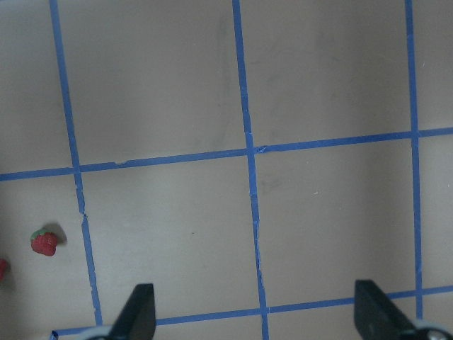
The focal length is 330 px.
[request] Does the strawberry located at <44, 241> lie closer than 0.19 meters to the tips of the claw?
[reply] no
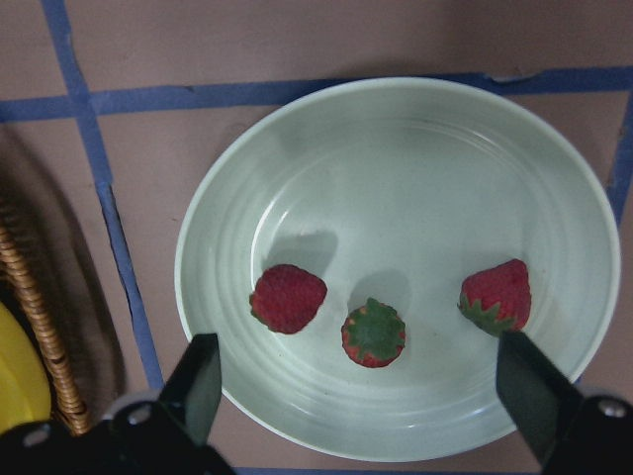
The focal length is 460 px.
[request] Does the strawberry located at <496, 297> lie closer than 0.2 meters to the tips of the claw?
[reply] yes
